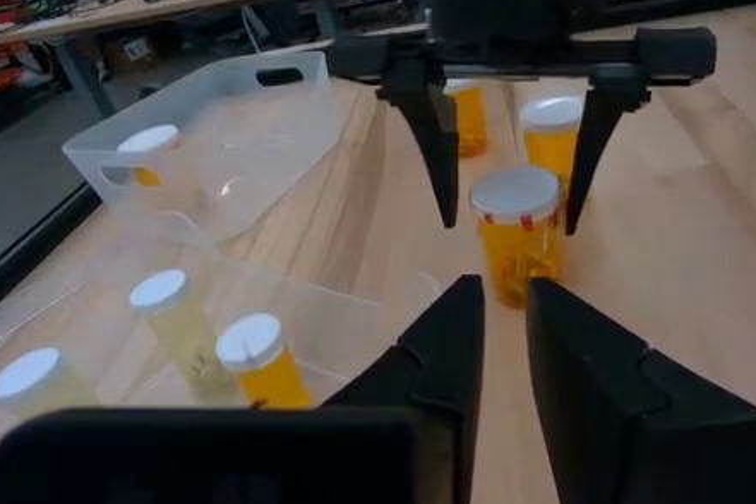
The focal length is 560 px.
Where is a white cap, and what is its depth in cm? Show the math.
Position in the image: (251, 342)
Edges: (216, 342), (282, 342)
Span in pixels = 282 - 216 = 66 px
Physical span ~ 2.7 cm
Depth = focal length * physical span / span in pixels = 560 * 2.7 / 66 = 22.9 cm
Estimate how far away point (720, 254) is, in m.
0.315
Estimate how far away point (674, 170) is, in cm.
39.6
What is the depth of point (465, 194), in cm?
41.7
